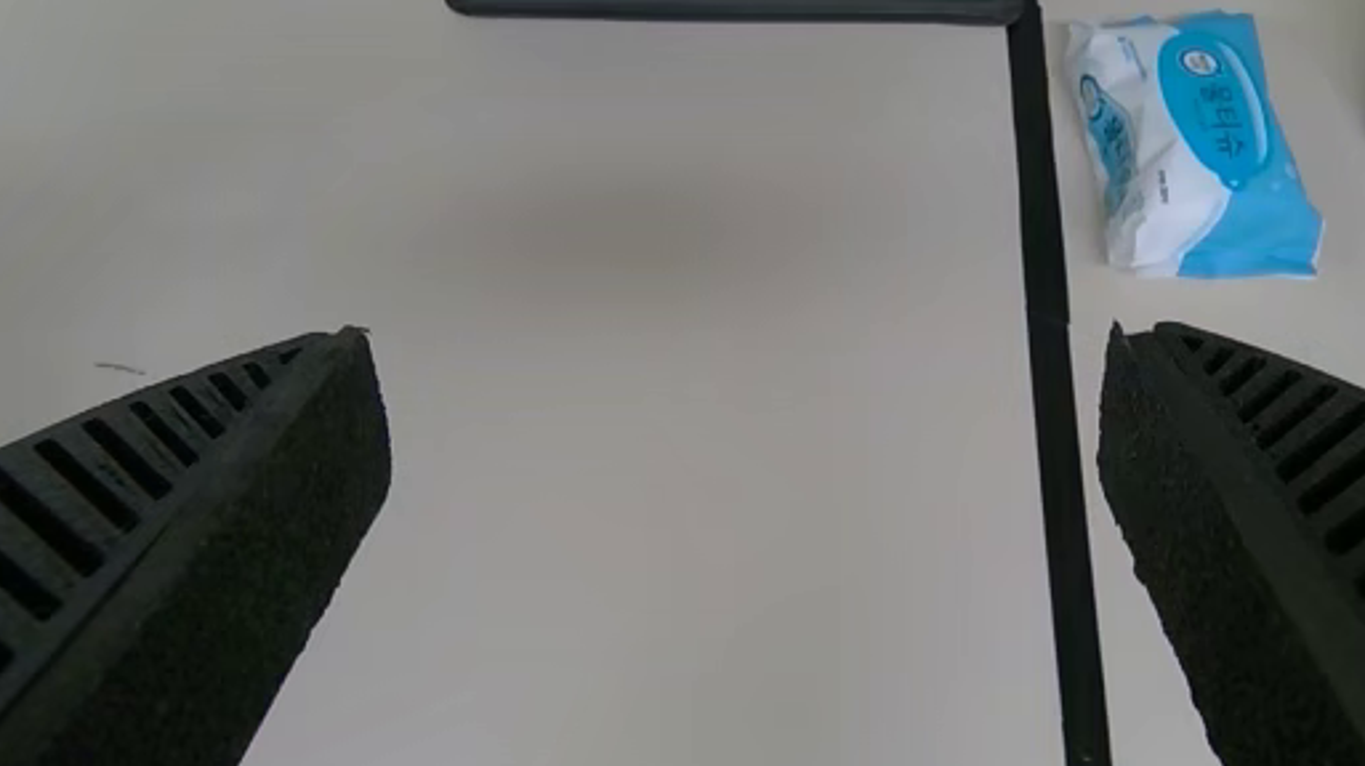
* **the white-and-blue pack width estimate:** 81 millimeters
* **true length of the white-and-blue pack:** 120 millimeters
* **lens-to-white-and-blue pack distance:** 442 millimeters
